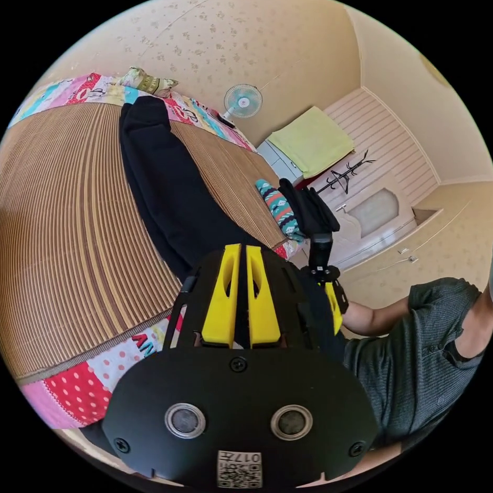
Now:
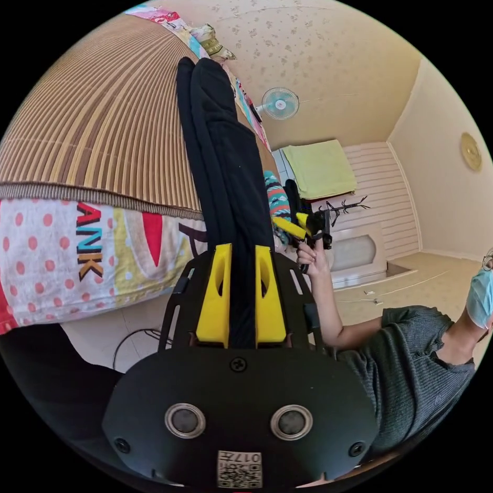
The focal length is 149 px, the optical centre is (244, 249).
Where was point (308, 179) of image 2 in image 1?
[305, 157]
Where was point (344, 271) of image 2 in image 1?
[375, 232]
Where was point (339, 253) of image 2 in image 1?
[363, 216]
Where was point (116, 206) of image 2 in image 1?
[151, 325]
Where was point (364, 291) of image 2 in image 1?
[398, 250]
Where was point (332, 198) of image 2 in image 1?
[335, 165]
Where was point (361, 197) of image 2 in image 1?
[363, 153]
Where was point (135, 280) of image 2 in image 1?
hidden
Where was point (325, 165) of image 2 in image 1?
[314, 136]
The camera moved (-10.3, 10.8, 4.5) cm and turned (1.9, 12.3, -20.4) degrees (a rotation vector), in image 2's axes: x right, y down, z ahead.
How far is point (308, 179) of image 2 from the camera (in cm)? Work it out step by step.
Same point in image 1: (305, 157)
Lens distortion: too large to triangulate
Estimated depth ≈ 201.6 cm
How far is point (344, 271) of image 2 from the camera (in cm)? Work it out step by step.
Same point in image 1: (375, 232)
Lens distortion: too large to triangulate
Estimated depth ≈ 239.1 cm
